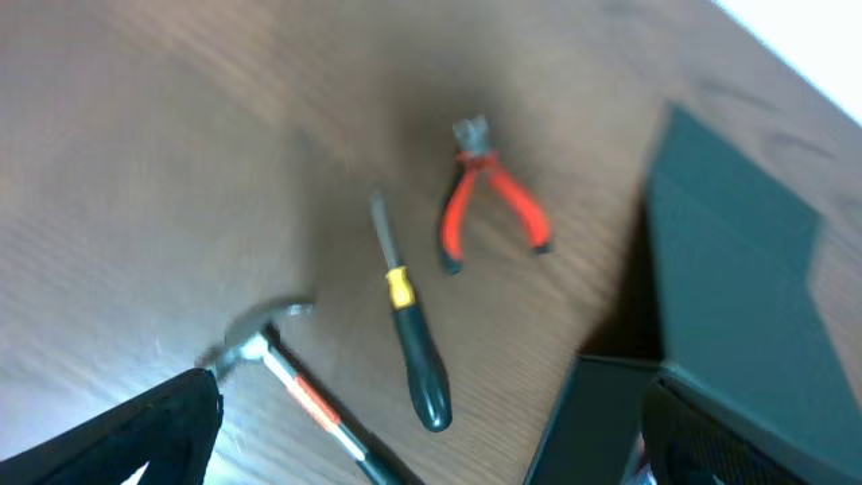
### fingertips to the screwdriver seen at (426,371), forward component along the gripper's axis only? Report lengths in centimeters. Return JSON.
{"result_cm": 12.8}

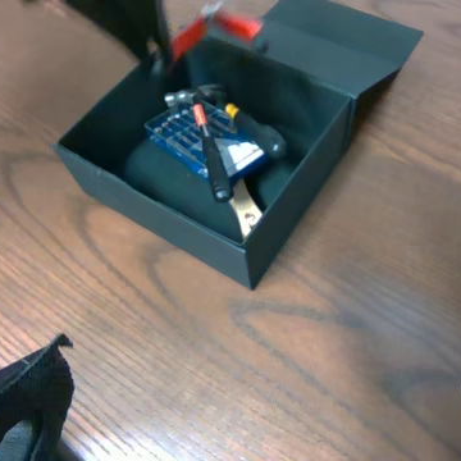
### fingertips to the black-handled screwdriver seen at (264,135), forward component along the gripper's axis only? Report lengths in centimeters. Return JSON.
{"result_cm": 32.3}

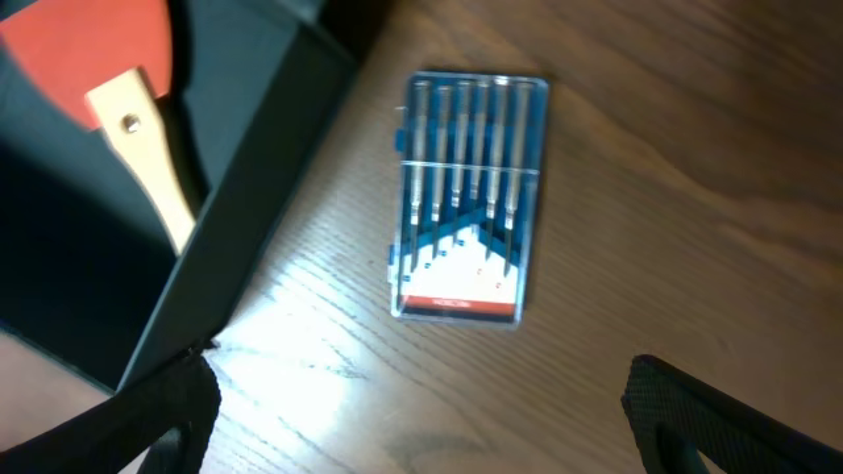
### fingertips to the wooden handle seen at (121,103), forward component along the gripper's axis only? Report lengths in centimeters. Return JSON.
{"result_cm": 16.4}

